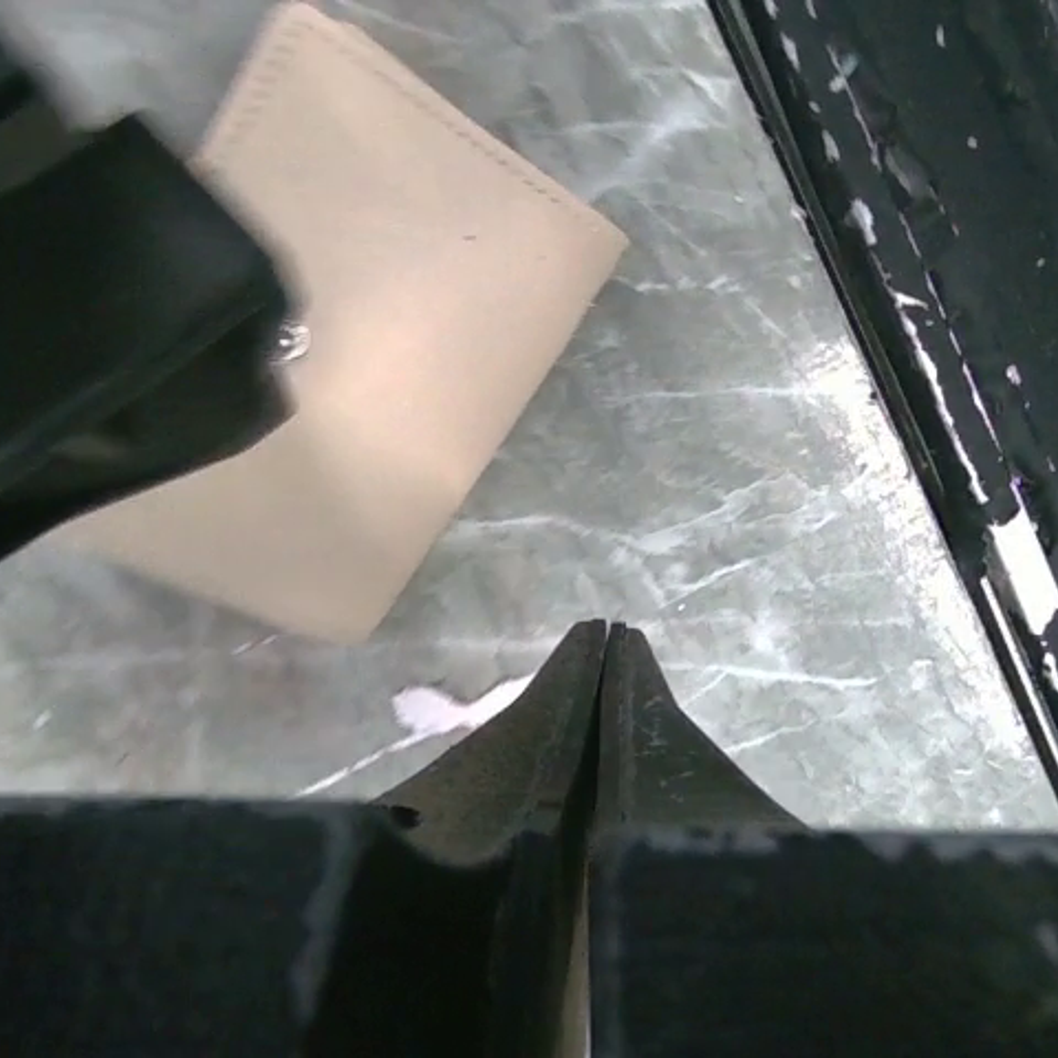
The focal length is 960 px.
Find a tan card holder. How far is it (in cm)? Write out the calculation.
Location: (448, 258)
Opposite edges: (203, 594), (457, 112)
Span in pixels = √((457 - 203)² + (594 - 112)²) = 545 px
True span ≈ 10.9 cm
Distance = focal length × true span / span in pixels = 960 × 10.9 / 545 = 19.2 cm
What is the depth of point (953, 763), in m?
0.239
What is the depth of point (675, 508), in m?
0.222
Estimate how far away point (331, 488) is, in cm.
19.6
